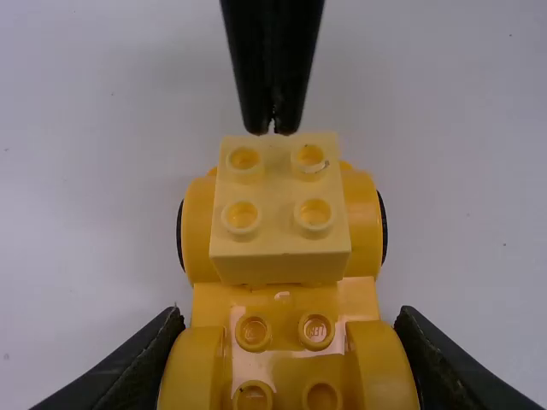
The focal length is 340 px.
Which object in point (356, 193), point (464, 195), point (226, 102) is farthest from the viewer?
point (226, 102)

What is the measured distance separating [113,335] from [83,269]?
0.087 ft

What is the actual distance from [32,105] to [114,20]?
0.226 feet

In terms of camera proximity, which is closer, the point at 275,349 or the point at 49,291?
the point at 275,349

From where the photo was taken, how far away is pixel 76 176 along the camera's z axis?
0.13m

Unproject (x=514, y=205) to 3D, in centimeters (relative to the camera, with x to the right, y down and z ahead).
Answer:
(8.8, -0.1, 12.4)

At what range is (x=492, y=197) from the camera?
0.13 metres

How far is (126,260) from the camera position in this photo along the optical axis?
0.381ft

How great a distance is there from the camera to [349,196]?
93mm

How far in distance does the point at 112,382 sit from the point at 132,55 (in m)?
0.16

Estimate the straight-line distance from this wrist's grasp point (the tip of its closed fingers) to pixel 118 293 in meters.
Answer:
0.06

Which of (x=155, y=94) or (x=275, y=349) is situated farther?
(x=155, y=94)

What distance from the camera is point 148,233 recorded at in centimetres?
12.1

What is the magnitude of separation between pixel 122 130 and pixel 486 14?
198 mm

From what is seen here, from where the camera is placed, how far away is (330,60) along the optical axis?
0.539 feet

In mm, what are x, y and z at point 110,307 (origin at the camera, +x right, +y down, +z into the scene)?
(-56, 32, 108)

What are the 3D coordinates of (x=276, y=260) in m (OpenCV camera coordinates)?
(-0.001, 0.012, 0.074)

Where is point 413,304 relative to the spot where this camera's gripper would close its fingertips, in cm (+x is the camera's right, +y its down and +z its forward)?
(4.2, -0.3, 1.3)

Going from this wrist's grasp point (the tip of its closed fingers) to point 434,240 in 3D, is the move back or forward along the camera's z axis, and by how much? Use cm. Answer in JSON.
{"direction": "forward", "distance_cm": 2.3}

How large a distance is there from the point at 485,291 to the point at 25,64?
22.7 cm

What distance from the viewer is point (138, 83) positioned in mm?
158

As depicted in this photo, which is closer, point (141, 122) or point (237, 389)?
point (237, 389)

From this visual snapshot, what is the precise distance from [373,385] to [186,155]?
107 millimetres

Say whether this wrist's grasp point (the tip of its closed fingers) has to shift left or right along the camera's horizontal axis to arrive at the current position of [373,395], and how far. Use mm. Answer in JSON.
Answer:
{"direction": "right", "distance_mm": 19}

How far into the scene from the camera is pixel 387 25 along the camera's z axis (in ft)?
0.58

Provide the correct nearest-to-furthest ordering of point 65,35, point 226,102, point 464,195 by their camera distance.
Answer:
1. point 464,195
2. point 226,102
3. point 65,35

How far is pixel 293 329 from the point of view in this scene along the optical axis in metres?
0.09
